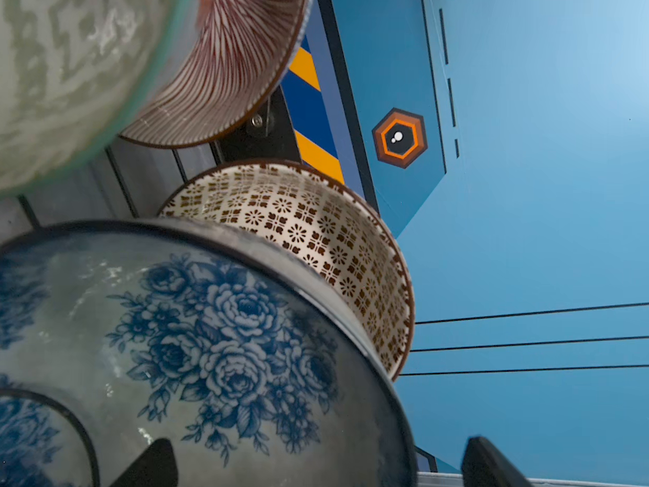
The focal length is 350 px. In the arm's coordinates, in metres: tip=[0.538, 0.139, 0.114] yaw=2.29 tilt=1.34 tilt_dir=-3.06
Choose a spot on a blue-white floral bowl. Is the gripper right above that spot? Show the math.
Blue-white floral bowl: at (182, 333)
Where the gripper would land: (321, 456)
Error right in the picture ≈ 0.000 m
Error up in the picture ≈ 0.035 m
Picture right, in the arm's axes = (cos(yaw), sin(yaw)) = (cos(2.29), sin(2.29)) = (-0.659, 0.752)
Picture up, in the arm's axes = (-sin(yaw), cos(yaw)) = (-0.752, -0.659)
Move = error right · picture right + error up · picture up = 0.000 · (-0.659, 0.752) + 0.035 · (-0.752, -0.659) = (-0.026, -0.023) m
Target = tip + move = (0.538, 0.139) + (-0.026, -0.023) = (0.512, 0.116) m
Length of the move = √((-0.026)² + (-0.023)²) = 0.035 m
Lined up (within 0.02 m)? 0.035 ≥ 0.02, so no
